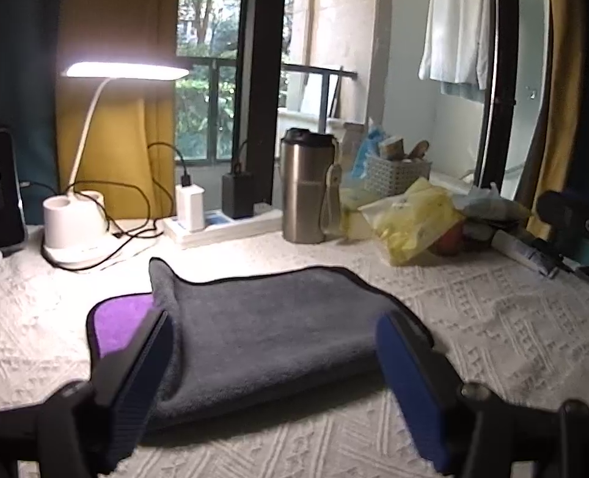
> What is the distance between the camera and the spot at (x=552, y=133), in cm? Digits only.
94.7
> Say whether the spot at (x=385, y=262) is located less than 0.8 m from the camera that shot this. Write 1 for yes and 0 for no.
1
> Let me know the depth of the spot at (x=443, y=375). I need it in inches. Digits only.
3.4
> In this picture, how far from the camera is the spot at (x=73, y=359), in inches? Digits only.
10.9
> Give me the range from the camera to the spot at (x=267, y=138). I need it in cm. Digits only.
72.7
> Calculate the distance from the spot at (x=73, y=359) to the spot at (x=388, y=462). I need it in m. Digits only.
0.269
